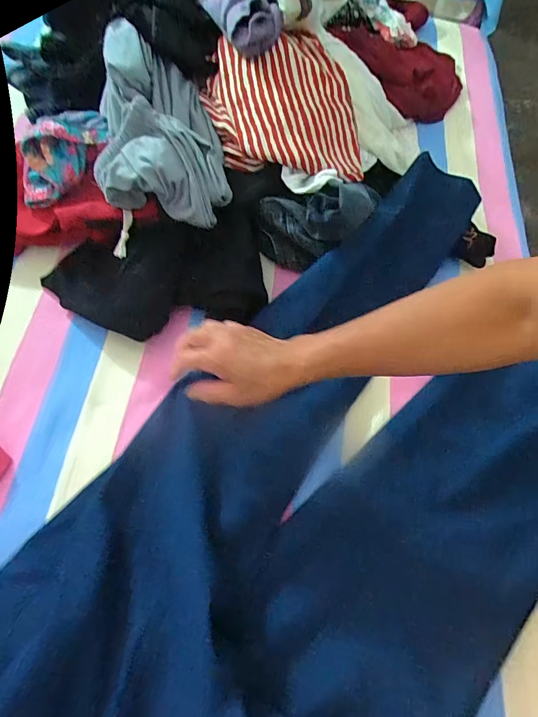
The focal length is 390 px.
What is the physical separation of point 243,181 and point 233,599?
496 millimetres

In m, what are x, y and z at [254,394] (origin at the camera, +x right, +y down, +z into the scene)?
(-0.014, 0.034, 0.372)

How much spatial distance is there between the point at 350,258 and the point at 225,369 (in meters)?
0.253

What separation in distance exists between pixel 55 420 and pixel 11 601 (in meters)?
0.198

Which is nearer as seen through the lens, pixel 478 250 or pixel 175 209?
pixel 175 209

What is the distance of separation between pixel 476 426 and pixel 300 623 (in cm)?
29.3

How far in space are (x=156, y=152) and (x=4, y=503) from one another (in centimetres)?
44.2

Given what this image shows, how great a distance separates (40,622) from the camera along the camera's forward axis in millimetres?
373

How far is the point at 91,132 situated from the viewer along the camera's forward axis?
54.6 centimetres

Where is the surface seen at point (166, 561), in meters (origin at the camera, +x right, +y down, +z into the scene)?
(-0.105, 0.207, 0.402)

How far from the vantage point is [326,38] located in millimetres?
583

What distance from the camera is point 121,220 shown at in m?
0.515

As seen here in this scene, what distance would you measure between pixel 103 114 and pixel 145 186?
177 millimetres

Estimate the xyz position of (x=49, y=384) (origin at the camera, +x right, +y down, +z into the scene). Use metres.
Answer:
(-0.287, 0.034, 0.515)

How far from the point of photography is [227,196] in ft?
1.657

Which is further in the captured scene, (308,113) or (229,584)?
(308,113)

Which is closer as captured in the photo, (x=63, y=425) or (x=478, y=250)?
(x=63, y=425)

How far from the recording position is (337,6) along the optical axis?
2.389 ft

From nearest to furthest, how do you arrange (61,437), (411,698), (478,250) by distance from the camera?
(411,698), (61,437), (478,250)

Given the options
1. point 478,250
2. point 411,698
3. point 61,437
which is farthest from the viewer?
point 478,250

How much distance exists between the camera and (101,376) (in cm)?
50.1

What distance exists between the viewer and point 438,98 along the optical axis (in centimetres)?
71.8

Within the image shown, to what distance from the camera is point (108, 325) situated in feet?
1.658
